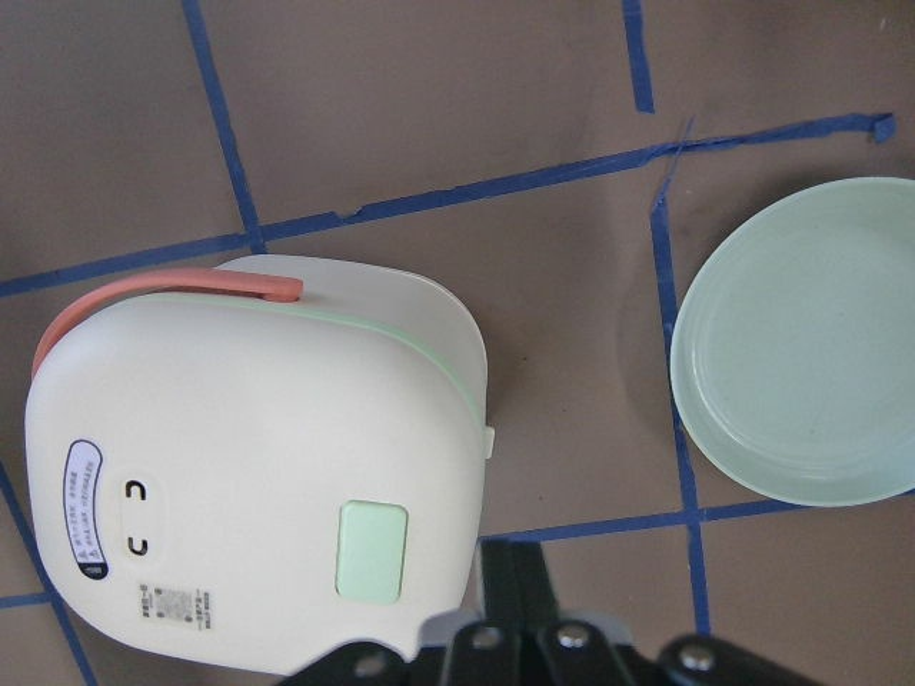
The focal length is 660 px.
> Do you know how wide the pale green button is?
0.026 m.
